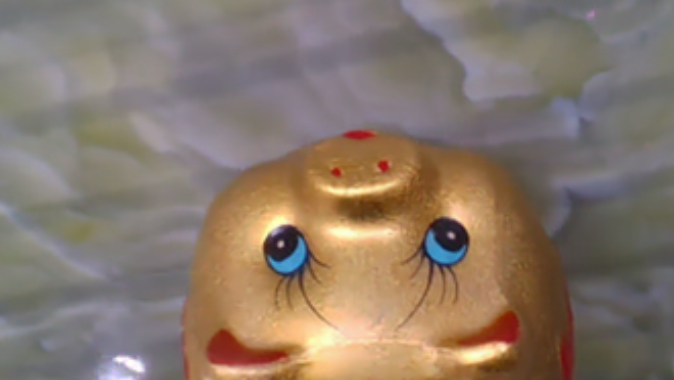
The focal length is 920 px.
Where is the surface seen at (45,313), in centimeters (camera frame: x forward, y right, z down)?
(38.8, -11.9, 5.1)

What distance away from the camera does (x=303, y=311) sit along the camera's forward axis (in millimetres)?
252

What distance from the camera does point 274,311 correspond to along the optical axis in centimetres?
25.4

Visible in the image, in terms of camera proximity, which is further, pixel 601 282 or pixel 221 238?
pixel 601 282

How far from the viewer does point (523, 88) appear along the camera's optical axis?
12.40 inches

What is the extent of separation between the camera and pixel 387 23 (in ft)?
0.990

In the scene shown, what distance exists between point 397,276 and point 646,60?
4.89 inches

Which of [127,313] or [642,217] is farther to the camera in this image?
[127,313]

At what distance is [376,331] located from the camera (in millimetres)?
246

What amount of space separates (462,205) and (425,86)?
2.63 inches

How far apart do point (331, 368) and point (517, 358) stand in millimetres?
50

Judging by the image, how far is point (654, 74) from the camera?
310 mm

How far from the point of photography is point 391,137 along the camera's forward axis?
26.4 cm

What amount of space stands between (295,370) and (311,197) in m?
0.048

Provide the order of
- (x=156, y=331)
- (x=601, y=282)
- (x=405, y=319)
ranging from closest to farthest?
1. (x=405, y=319)
2. (x=601, y=282)
3. (x=156, y=331)

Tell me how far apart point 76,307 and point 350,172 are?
179 mm

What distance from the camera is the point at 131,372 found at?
16.15 inches

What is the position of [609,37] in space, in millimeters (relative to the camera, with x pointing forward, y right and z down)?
(302, 90, -50)

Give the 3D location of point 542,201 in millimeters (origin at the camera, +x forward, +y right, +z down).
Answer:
(344, 78, 4)

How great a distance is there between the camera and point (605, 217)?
1.144 ft

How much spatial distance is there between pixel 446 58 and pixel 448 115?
22 mm

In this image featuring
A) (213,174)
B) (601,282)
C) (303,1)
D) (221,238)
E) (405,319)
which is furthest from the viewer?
(601,282)

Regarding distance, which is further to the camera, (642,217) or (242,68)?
(642,217)
